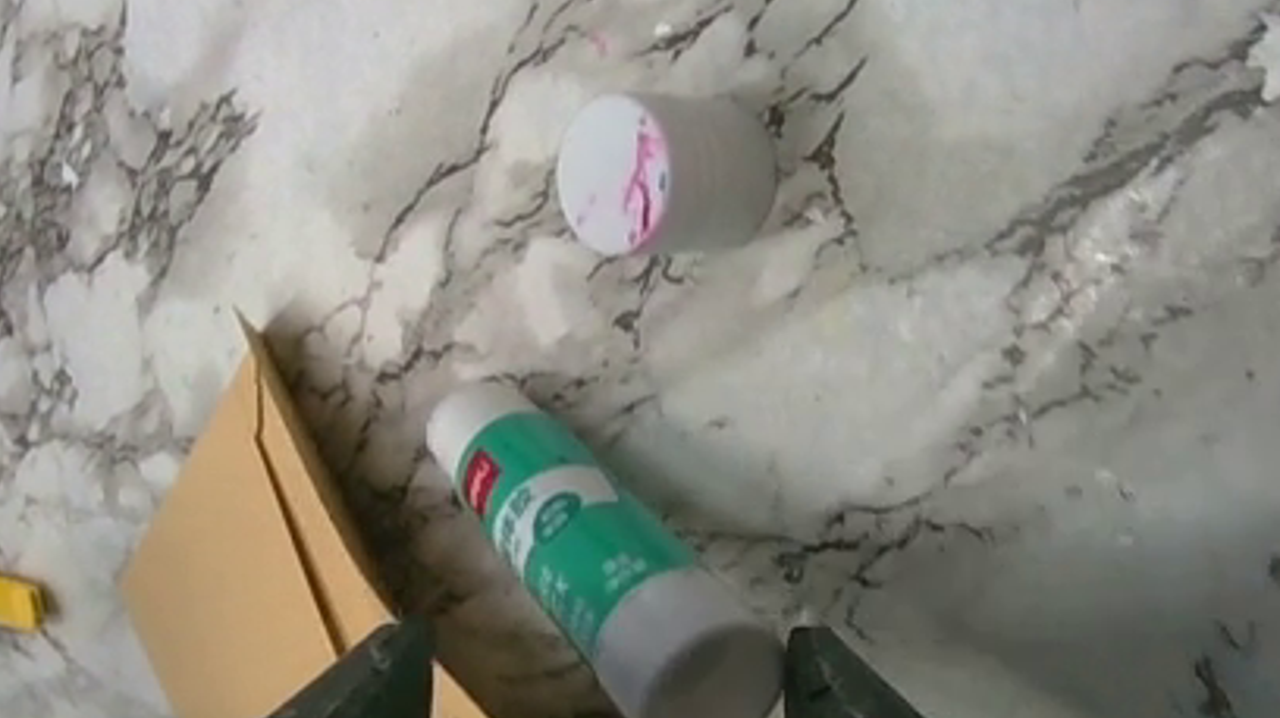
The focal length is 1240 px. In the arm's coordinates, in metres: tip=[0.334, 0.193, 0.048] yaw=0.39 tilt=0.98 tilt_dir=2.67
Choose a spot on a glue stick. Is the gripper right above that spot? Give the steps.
Glue stick: pixel (688, 663)
Going straight down, the gripper lands at: (611, 657)
Gap right in the picture ≈ 0.010 m
Gap up in the picture ≈ 0.000 m
Picture right, in the arm's axes = (cos(yaw), sin(yaw)) = (cos(0.39), sin(0.39)) = (0.925, 0.380)
Picture up, in the arm's axes = (-sin(yaw), cos(yaw)) = (-0.380, 0.925)
Move = gap right × picture right + gap up × picture up = 0.010 × (0.925, 0.380) + 0.000 × (-0.380, 0.925) = (0.009, 0.004) m
New position = tip + move = (0.334, 0.193) + (0.009, 0.004) = (0.343, 0.197) m
Length of the move = √(0.009² + 0.004²) = 0.010 m
Lined up (within 0.02 m)? 0.010 < 0.02, so yes
